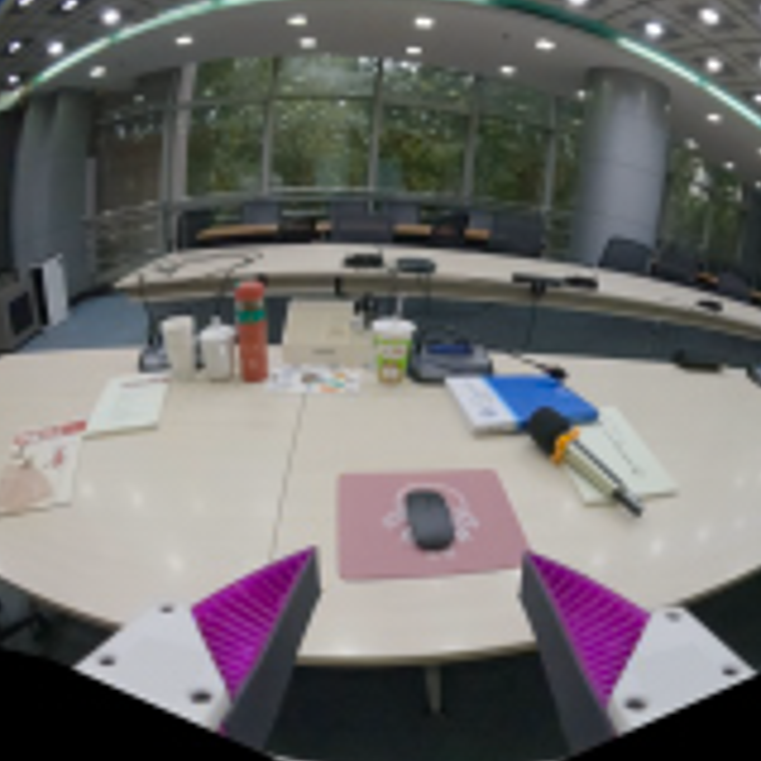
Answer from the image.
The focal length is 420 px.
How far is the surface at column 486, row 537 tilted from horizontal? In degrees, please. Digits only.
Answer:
0
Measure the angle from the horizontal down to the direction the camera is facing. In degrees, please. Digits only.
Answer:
27
